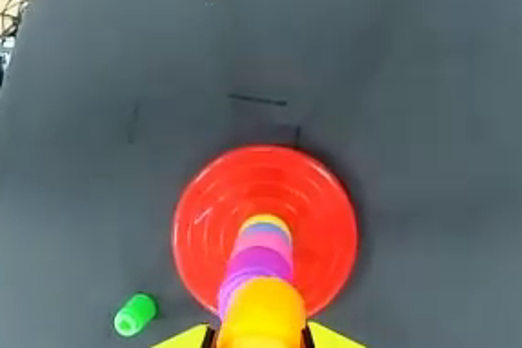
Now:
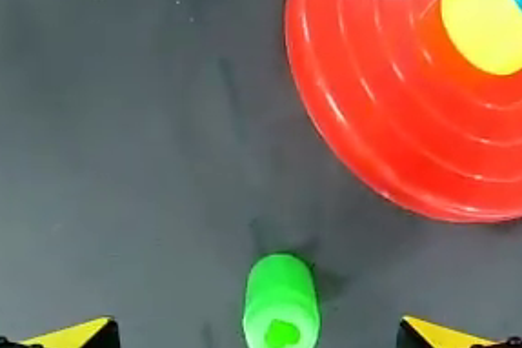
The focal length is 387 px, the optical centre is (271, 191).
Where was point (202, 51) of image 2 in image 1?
[144, 205]
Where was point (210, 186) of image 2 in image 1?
[130, 261]
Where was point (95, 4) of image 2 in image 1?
[106, 157]
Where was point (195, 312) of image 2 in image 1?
[110, 305]
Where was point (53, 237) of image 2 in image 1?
[61, 251]
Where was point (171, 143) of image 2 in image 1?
[121, 237]
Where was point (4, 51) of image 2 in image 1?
[58, 153]
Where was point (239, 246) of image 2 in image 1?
[134, 288]
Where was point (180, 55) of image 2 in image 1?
[135, 203]
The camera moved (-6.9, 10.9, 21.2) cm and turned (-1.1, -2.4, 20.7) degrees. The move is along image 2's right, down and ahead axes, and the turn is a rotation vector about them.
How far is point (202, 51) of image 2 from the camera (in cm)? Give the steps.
Match in image 1: (144, 205)
Lens distortion: too large to triangulate
Depth ≈ 15.9 cm
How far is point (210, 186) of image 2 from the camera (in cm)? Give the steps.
Match in image 1: (130, 261)
Lens distortion: too large to triangulate
Depth ≈ 16.2 cm
